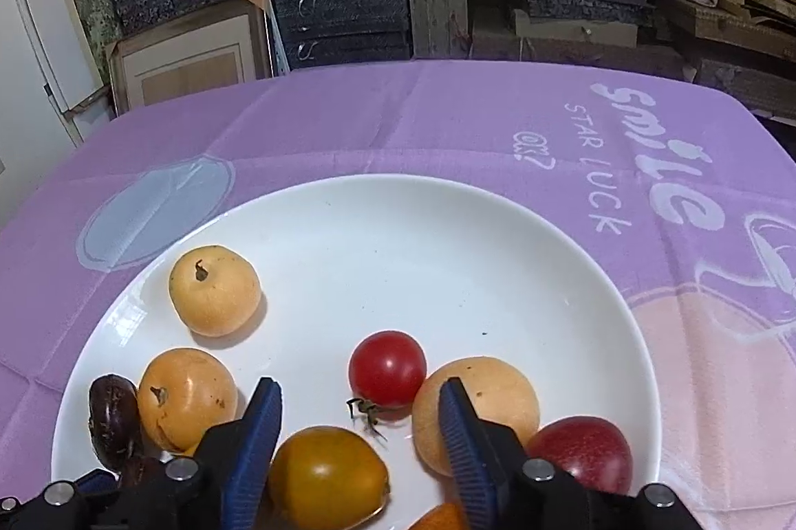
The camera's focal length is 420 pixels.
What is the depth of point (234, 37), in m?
1.02
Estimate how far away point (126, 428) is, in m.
0.14
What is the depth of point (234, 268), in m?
0.20
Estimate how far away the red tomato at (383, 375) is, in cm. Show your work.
Physical span: about 3.0 cm
Edge pixels: (370, 403), (405, 333)
Span in the image = sqrt((405 - 370)^2 + (403 - 333)^2) = 78 px
Depth = focal length * physical span / span in the image = 420 * 3.0 / 78 = 16.2 cm
